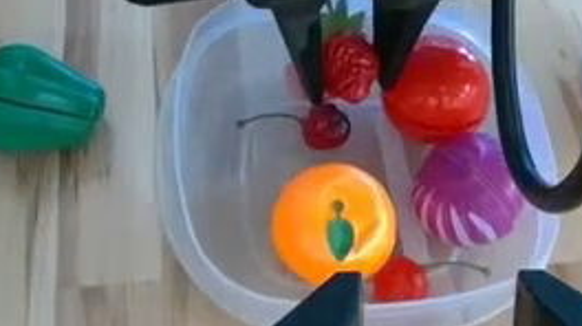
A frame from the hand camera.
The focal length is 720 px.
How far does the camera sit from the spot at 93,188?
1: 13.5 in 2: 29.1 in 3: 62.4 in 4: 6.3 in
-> 1
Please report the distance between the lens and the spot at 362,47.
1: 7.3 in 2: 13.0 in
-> 2
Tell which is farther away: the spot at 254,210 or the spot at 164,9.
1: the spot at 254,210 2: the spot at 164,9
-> 2
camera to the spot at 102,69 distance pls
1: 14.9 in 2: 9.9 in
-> 1
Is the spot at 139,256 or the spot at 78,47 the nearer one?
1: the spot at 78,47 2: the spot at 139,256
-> 2
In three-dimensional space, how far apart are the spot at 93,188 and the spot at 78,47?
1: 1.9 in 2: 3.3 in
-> 2
